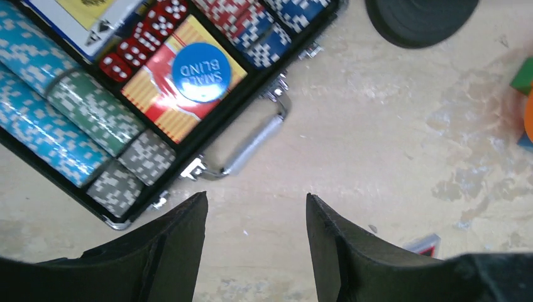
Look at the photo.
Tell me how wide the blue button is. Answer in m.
0.050
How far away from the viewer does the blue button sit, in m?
0.228
